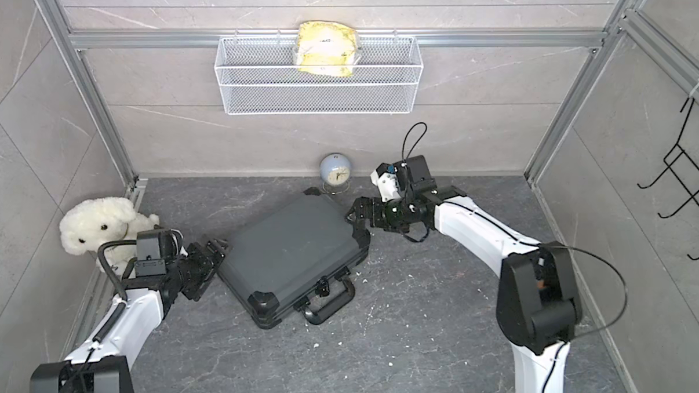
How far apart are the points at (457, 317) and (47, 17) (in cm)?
109.1
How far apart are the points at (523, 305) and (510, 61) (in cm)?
68.4
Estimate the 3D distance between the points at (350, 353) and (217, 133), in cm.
67.3
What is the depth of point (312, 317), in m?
0.934
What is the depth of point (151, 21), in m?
0.921
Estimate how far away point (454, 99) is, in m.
1.076
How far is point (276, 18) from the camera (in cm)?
91.7
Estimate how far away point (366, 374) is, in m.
0.873
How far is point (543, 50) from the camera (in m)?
0.982
